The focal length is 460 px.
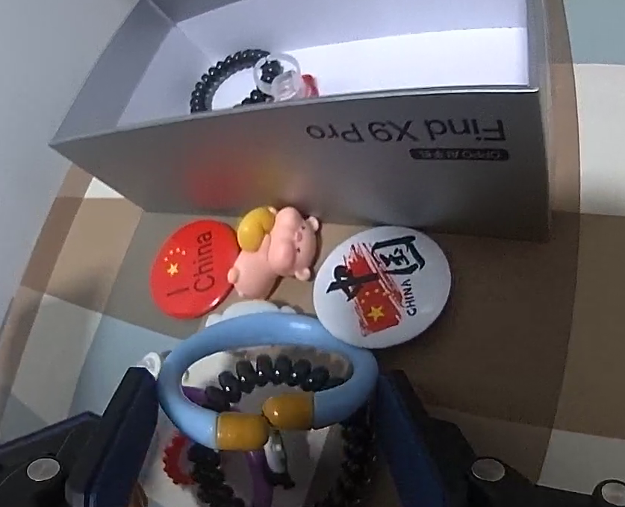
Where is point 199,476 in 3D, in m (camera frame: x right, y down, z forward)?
(-0.031, 0.064, 0.119)

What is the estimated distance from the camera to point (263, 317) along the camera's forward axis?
0.458 ft

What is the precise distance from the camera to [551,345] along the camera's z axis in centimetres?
11.2

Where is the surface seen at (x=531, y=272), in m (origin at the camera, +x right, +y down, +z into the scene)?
(0.063, 0.005, 0.123)

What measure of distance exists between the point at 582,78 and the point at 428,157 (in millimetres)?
87

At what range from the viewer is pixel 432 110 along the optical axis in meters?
0.089

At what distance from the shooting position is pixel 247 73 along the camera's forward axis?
0.224 m

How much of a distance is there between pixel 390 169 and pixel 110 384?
14.7 cm

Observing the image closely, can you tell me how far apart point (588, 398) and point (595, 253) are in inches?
1.61

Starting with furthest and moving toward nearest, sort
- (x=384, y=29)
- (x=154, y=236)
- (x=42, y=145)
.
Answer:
1. (x=42, y=145)
2. (x=154, y=236)
3. (x=384, y=29)

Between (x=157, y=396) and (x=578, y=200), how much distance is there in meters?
0.133

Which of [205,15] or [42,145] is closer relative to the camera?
[205,15]

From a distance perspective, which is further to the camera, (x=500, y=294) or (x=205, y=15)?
(x=205, y=15)

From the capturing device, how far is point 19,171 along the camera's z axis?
2.859ft

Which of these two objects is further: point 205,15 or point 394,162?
point 205,15

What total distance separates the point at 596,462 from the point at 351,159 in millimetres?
103

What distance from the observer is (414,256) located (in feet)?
0.447

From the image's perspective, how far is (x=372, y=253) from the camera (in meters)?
0.141

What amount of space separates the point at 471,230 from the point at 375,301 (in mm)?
36

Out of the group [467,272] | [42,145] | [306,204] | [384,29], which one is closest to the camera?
[467,272]

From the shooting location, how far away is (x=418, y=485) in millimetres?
81

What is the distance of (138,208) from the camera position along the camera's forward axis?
0.221m

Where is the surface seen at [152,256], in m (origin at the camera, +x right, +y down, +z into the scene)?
(-0.072, 0.001, 0.201)
